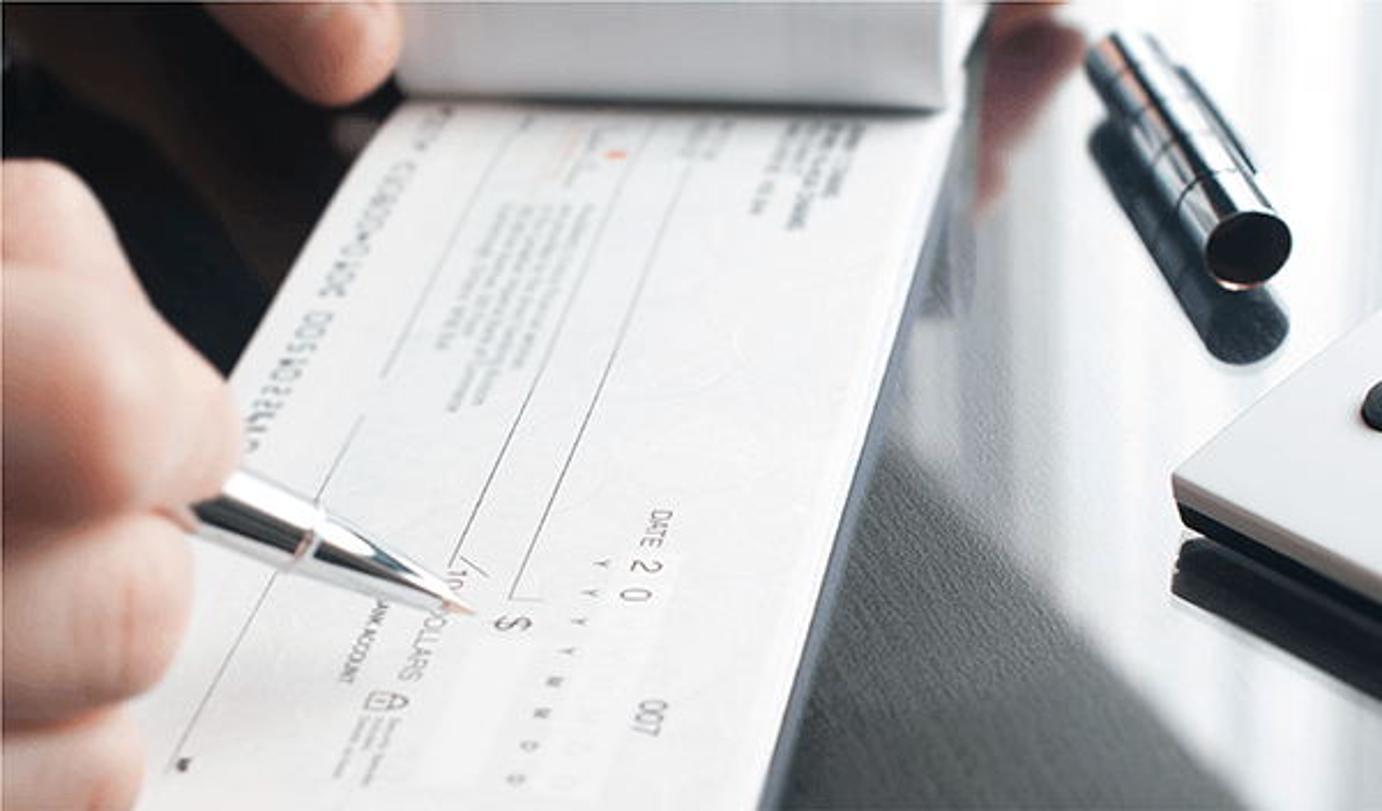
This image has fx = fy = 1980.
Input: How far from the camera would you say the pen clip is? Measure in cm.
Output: 34.1 cm
